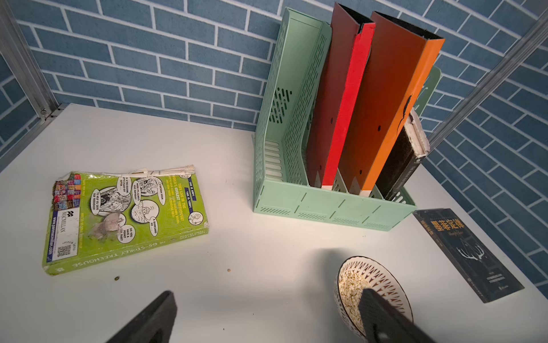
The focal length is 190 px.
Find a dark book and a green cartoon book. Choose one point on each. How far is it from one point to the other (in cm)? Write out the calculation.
Dark book: pixel (410, 151), depth ≈ 29.8 cm
Green cartoon book: pixel (117, 215), depth ≈ 27.7 cm
Gap in the image plane ≈ 44.8 cm
Depth gap = 29.8 - 27.7 = 2.1 cm
Straight-line distance = √(gap in the image plane² + depth gap²) = √(44.8² + 2.1²) = 44.8 cm
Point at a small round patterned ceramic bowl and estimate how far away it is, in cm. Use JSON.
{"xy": [362, 273], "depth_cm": 31.2}
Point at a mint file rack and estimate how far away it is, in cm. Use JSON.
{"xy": [284, 197], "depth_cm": 35.3}
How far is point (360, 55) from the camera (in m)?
0.208
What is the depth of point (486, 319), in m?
0.367
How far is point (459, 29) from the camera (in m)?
0.476
